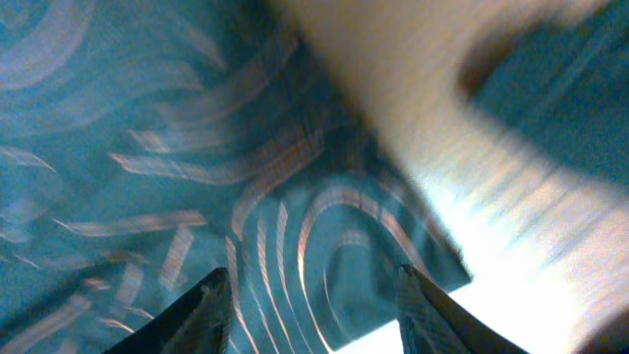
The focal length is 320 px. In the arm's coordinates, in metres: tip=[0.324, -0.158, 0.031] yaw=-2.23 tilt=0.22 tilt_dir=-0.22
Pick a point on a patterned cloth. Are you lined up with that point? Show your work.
Patterned cloth: pixel (193, 163)
Where the gripper would land: (321, 231)
Error right in the picture ≈ -0.056 m
Error up in the picture ≈ 0.029 m
Picture right, in the arm's axes = (cos(yaw), sin(yaw)) = (cos(-2.23), sin(-2.23)) = (-0.612, -0.790)
Picture up, in the arm's axes = (-sin(yaw), cos(yaw)) = (0.790, -0.612)
Move = error right × picture right + error up × picture up = -0.056 × (-0.612, -0.790) + 0.029 × (0.790, -0.612) = (0.057, 0.026) m
New position = tip + move = (0.324, -0.158) + (0.057, 0.026) = (0.381, -0.132) m
Distance to move = √(0.057² + 0.026²) = 0.063 m
Lined up (within 0.02 m)? 0.063 ≥ 0.02, so no
